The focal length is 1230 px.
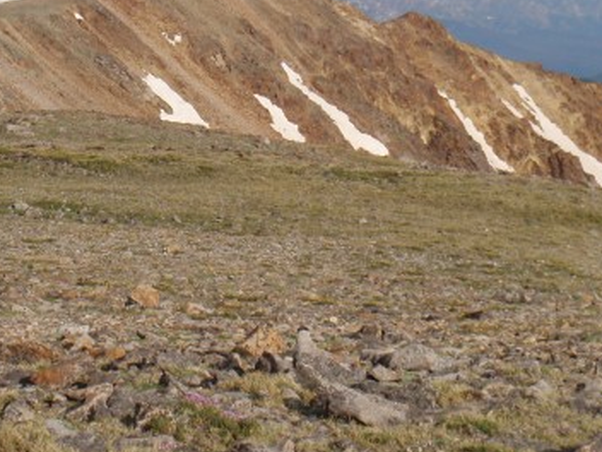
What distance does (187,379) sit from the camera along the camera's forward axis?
16.9m

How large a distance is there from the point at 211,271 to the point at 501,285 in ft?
21.4

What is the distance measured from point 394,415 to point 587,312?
35.1 feet

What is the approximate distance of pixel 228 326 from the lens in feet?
69.6

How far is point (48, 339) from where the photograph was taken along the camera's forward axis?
1896 centimetres

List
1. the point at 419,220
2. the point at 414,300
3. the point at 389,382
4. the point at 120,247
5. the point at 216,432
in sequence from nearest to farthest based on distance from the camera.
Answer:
the point at 216,432 → the point at 389,382 → the point at 414,300 → the point at 120,247 → the point at 419,220

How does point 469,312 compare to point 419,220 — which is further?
point 419,220

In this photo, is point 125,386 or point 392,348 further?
point 392,348

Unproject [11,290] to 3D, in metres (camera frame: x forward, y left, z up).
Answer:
(23.03, 5.50, -1.24)

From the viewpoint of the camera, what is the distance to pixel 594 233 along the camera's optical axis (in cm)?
4144

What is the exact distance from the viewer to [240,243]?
31.8 metres

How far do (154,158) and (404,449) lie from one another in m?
33.4

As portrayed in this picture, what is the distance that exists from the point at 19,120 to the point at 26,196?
2165cm

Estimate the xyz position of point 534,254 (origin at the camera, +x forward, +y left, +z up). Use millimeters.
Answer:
(33906, -6192, -731)

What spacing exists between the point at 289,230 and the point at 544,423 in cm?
1940

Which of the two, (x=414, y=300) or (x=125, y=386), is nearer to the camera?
(x=125, y=386)

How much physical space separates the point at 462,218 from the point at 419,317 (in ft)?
58.0

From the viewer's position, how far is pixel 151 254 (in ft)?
95.1

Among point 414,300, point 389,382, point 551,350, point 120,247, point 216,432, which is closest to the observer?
point 216,432

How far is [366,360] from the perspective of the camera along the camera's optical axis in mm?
18878

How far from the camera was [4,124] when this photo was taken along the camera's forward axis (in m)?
56.7

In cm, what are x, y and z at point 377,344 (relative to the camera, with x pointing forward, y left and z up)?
(2019, -120, -191)

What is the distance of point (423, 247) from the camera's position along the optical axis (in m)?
33.1
